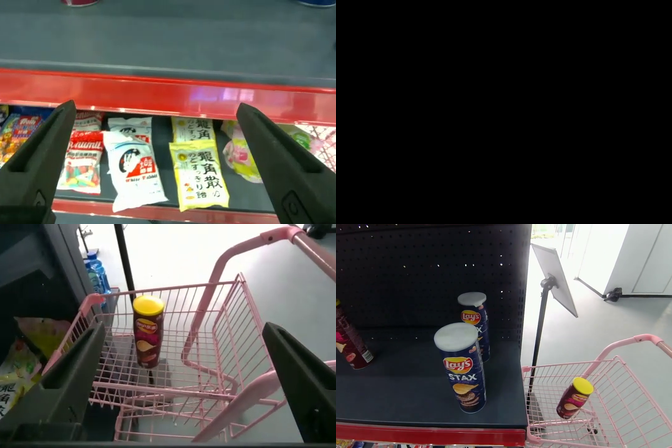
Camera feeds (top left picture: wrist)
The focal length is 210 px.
Is the snack packets located at (129, 169) more than 7 cm in width? Answer yes or no.
yes
Work out how long the snack packets located at (129, 169) is. Use centimetres.
18.4
